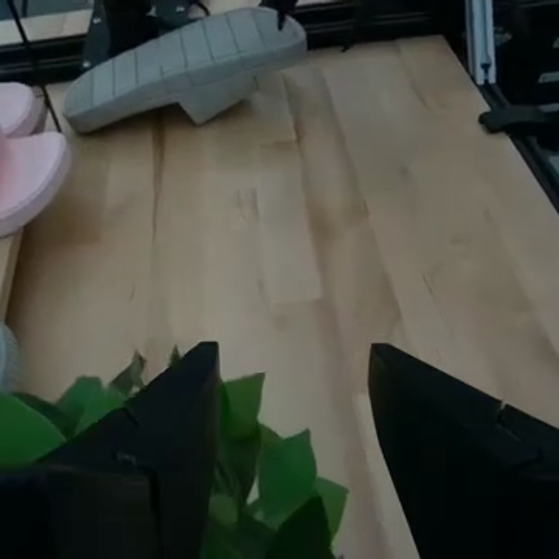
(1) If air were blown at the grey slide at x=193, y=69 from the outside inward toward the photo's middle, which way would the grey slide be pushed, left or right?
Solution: right
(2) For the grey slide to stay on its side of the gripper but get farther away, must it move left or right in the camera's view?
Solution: left
